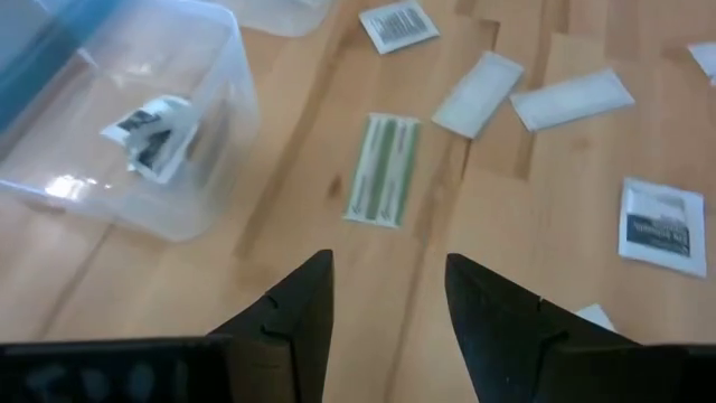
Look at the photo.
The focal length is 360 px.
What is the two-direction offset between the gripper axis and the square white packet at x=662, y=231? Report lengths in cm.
The gripper should go 18.2 cm right and 3.9 cm down.
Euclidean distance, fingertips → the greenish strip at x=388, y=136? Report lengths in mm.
176 mm away.
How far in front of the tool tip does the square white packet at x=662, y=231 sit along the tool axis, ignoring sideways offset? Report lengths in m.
It's 0.114 m.
